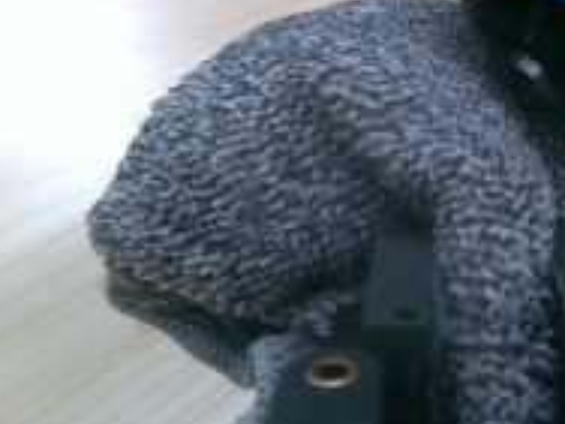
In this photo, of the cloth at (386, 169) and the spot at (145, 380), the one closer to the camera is the cloth at (386, 169).
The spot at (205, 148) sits 10.1 cm from the camera.
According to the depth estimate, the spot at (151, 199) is 10.3 cm from the camera.
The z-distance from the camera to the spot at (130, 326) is 21.2 cm.
